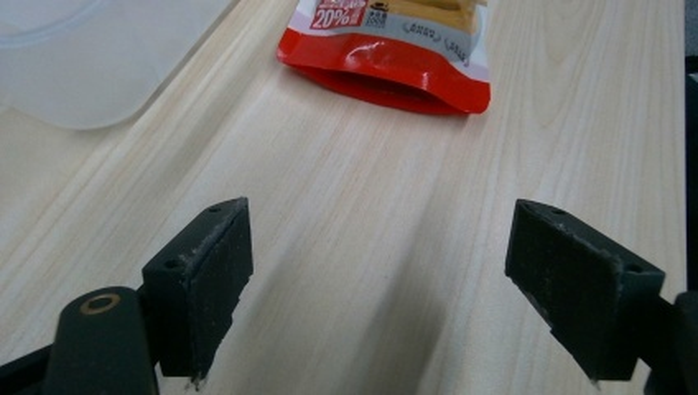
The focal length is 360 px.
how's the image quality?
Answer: a bit soft and grainy, but clear enough
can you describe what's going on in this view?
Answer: an open two-finger gripper is held over a pale wood-grain tabletop with nothing between its fingers. a red and white food packet lies at the top of the view, and part of a translucent plastic container shows at the upper left.
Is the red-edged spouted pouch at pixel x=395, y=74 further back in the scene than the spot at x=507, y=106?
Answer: no
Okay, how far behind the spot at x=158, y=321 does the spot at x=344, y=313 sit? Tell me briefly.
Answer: 0.056 metres more distance.
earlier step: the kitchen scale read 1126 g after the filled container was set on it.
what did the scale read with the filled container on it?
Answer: 1126 g
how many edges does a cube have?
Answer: a cube has 12 edges.
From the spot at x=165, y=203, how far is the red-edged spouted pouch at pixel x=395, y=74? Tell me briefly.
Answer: I get 0.099 metres.
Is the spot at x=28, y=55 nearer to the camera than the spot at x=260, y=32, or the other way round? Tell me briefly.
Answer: It looks like the spot at x=28, y=55 is nearer.
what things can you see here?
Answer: a red and white packet, a translucent plastic container, a light wood-grain table and two black gripper fingers.
